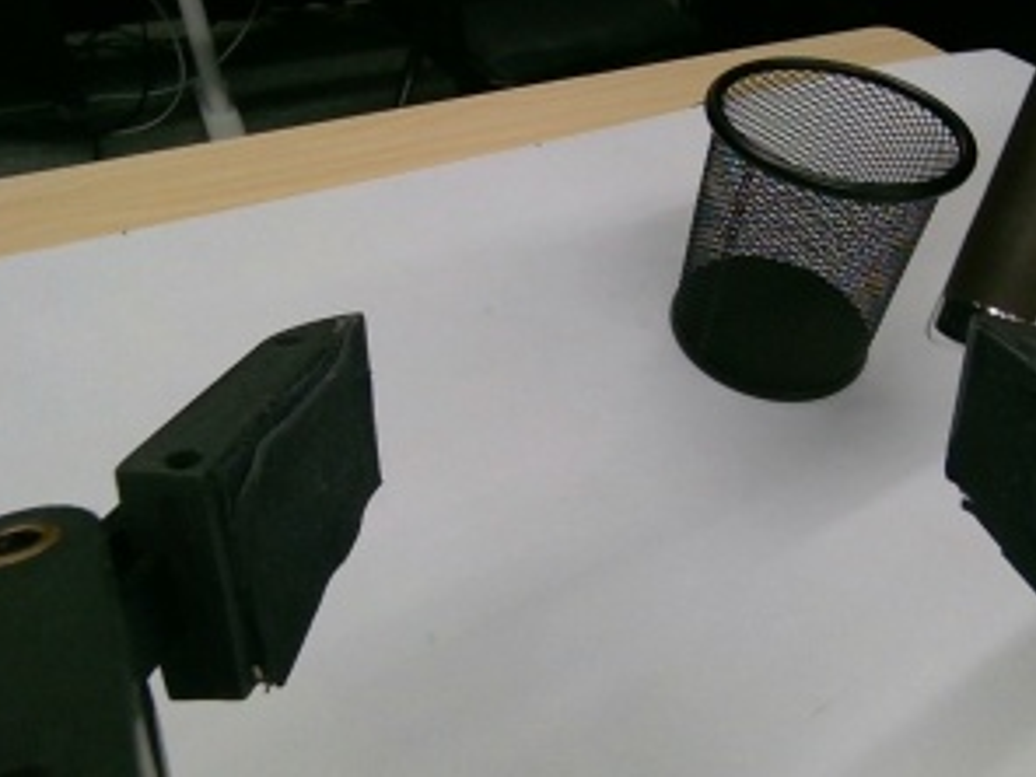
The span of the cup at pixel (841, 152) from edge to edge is 7.5 cm.
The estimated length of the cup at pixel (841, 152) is 12.5 cm.
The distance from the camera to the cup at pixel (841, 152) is 29.9 cm.
